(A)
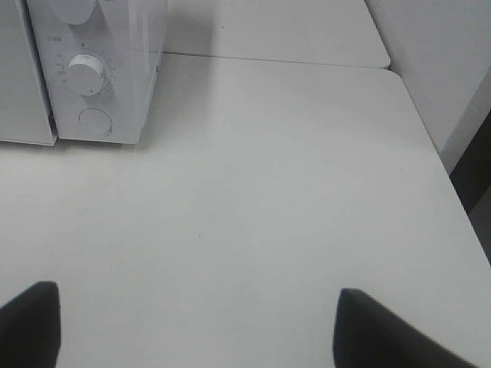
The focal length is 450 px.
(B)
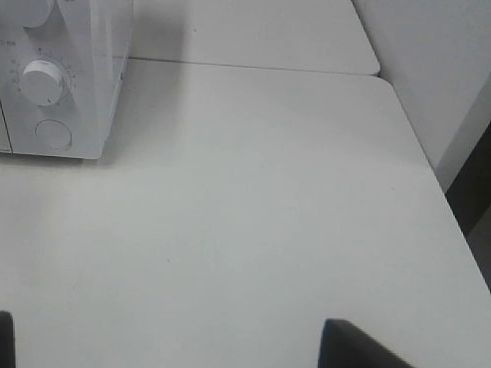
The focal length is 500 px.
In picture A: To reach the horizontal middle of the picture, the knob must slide right.
